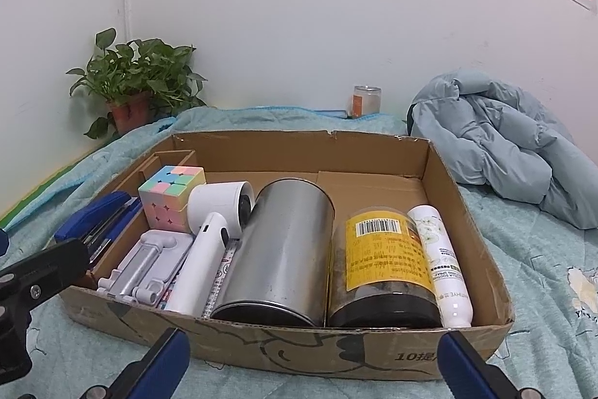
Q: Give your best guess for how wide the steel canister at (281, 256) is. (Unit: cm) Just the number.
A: 7.4
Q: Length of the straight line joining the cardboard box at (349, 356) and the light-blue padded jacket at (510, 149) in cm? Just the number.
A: 45.1
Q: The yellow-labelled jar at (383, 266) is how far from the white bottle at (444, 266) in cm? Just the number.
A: 8.7
